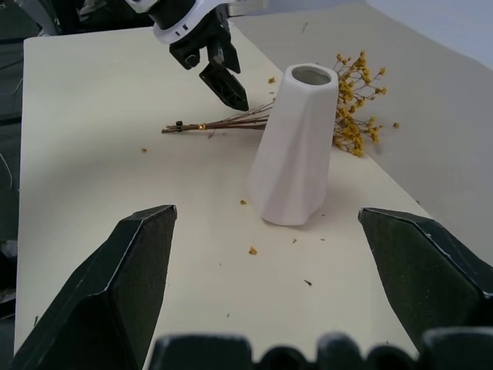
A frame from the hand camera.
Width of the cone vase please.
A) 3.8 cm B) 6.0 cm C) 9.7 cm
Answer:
B) 6.0 cm
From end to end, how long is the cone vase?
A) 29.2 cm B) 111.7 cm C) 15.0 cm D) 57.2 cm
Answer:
C) 15.0 cm
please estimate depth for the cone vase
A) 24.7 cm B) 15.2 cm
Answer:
A) 24.7 cm
